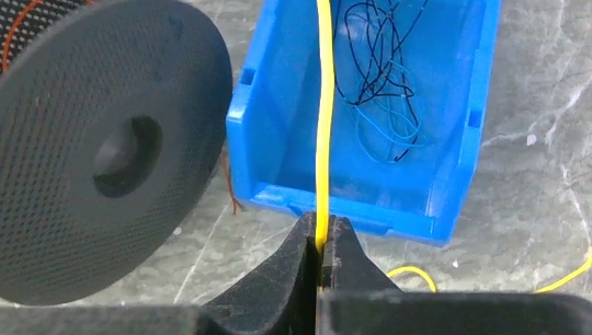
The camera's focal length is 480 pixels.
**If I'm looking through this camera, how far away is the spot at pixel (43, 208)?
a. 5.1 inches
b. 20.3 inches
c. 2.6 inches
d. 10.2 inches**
d.

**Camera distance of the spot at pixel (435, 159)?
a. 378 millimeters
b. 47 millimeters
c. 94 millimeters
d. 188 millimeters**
a.

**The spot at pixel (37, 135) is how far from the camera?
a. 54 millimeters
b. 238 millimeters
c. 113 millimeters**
b.

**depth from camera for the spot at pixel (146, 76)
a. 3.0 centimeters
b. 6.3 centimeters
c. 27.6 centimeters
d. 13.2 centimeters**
c.

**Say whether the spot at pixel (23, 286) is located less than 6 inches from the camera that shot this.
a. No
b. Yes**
a.

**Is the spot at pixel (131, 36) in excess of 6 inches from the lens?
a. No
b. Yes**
b.

